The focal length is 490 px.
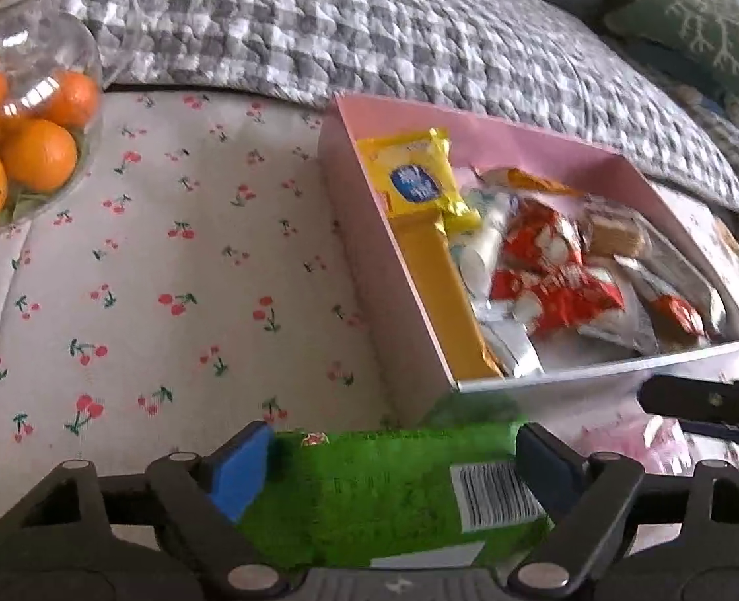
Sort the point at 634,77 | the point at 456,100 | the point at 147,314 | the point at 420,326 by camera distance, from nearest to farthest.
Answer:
the point at 420,326 → the point at 147,314 → the point at 456,100 → the point at 634,77

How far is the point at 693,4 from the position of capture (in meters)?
0.612

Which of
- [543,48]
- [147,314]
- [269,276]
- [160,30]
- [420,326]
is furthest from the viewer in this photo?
[543,48]

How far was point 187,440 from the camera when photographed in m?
0.169

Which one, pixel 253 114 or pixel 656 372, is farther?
pixel 253 114

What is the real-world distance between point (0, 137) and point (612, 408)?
0.339m

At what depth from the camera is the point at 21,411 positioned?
6.01 inches

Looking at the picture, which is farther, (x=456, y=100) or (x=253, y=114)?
(x=456, y=100)

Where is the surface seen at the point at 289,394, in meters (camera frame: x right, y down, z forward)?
(-0.032, 0.037, 0.193)

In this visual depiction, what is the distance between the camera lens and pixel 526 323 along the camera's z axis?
23.0cm

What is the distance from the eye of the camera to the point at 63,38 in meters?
0.195

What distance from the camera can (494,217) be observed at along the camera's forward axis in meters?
0.258

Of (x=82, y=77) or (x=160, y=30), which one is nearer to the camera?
(x=82, y=77)

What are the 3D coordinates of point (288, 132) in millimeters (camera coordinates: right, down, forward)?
(-52, -106, 296)

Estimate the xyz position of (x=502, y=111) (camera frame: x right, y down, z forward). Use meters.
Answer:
(0.101, -0.146, 0.350)

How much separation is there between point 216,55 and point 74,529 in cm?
29.4

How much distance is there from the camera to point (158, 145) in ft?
0.870

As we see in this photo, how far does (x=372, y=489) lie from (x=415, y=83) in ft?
0.958

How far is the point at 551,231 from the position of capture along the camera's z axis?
25.9 cm

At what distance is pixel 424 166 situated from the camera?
0.260 m

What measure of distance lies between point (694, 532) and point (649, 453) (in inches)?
7.12

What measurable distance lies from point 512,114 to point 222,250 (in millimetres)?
248

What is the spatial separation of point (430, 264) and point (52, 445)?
0.174 metres
